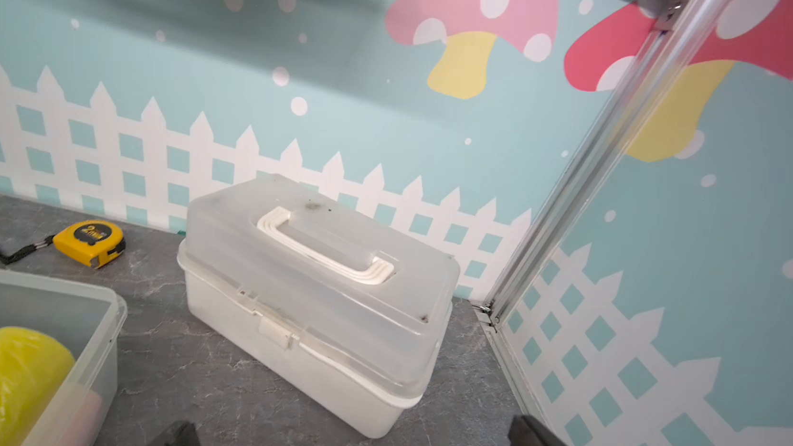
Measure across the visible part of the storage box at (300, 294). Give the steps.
Actual size ≈ 25.4 cm
Edges: (185, 240), (435, 358)
Size in pixels = sqrt((435 - 185)^2 + (358 - 240)^2) = 276 px
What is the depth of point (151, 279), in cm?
38.8
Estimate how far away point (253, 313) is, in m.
0.298
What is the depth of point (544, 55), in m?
0.404
